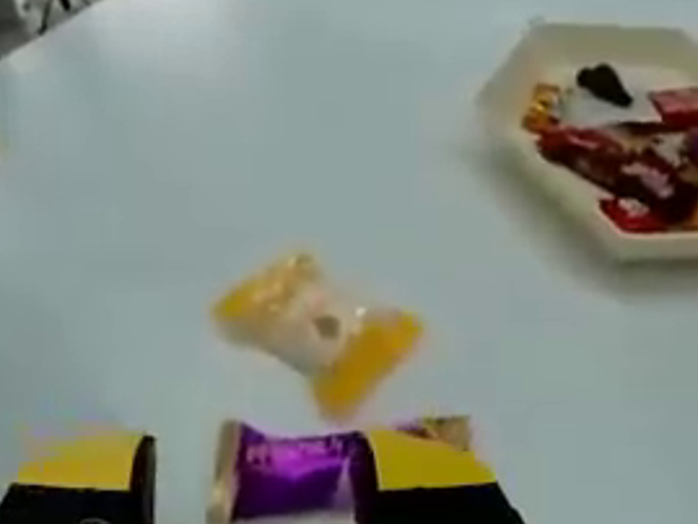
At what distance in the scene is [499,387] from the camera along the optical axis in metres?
0.204

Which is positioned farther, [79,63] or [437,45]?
[79,63]

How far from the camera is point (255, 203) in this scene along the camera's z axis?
0.286m

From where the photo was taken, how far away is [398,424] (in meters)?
0.198

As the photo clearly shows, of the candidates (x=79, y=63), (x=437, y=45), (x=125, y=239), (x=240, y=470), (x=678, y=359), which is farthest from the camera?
(x=79, y=63)

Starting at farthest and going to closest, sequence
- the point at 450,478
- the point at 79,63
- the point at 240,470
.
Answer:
the point at 79,63 → the point at 240,470 → the point at 450,478

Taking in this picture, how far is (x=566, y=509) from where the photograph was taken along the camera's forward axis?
16.8 cm

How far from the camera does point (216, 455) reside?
193mm

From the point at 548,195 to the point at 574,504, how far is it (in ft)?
0.511

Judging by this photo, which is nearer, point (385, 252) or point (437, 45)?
point (385, 252)

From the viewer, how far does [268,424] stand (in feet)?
0.661

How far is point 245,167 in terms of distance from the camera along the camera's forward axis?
1.006ft

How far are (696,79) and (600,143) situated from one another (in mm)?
130

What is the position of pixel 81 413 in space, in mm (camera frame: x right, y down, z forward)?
(-109, 68, 206)

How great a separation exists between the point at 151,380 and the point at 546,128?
0.239 metres

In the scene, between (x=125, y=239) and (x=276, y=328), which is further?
(x=125, y=239)

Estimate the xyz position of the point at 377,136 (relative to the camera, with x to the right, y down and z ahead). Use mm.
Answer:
(18, -73, 316)

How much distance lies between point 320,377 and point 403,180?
0.124m

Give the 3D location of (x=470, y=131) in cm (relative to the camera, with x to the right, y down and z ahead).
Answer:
(7.3, -7.4, 31.1)

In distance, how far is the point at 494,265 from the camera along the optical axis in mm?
243

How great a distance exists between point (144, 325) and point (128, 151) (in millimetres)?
147

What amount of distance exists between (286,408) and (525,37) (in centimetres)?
26.2

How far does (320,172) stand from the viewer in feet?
0.977
